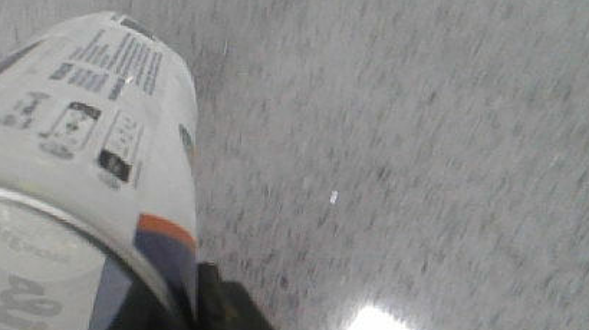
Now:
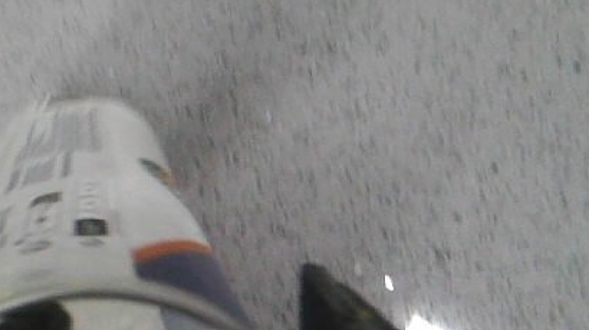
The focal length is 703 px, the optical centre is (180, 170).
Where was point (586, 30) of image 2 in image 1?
out of view
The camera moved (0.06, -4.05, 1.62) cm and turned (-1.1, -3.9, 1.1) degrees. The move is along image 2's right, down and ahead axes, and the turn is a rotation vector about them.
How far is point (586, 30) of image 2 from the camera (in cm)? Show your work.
Same point in image 1: out of view, so can't triangulate
Estimated depth: about 30.9 cm
